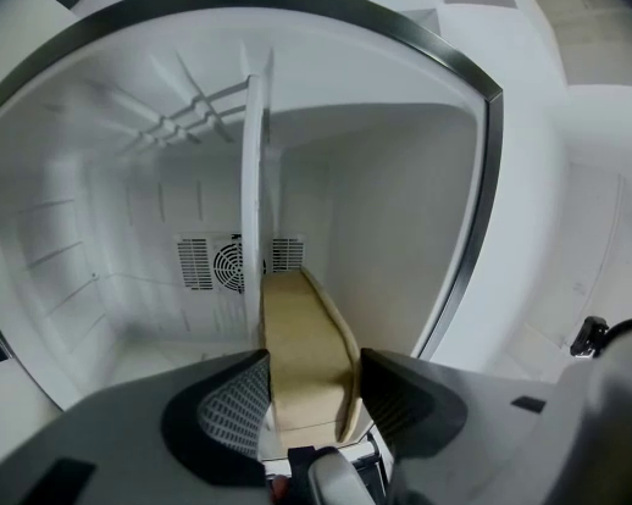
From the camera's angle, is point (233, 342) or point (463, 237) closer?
point (463, 237)

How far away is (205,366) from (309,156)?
264 mm

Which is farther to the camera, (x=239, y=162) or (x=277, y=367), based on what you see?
(x=239, y=162)

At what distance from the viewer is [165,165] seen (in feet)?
0.652

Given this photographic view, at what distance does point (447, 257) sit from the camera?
9.6cm

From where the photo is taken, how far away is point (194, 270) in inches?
10.12

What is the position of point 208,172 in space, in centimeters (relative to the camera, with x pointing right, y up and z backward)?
(-14.5, 11.0, -21.8)

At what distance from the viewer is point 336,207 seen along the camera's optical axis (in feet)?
0.847

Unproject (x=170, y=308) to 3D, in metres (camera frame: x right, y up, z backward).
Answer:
(-0.261, -0.097, -0.267)

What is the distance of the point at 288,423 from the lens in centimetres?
7.6

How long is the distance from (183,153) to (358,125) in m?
0.222

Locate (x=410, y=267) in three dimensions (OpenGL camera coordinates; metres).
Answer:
(0.067, -0.010, -0.122)

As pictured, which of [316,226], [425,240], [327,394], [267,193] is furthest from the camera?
[316,226]

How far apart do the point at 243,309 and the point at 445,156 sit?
32.9 cm

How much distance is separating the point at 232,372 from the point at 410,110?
16.1 cm

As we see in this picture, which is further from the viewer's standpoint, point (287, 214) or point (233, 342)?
point (233, 342)

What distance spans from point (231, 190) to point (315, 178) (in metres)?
0.120

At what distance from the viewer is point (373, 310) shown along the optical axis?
0.166 meters

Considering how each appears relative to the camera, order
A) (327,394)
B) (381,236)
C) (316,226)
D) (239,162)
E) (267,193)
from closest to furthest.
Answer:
(327,394), (381,236), (239,162), (267,193), (316,226)

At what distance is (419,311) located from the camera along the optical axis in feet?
0.373

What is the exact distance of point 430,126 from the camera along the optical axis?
0.088 metres

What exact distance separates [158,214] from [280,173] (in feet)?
0.625

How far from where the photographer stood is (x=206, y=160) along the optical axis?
212mm
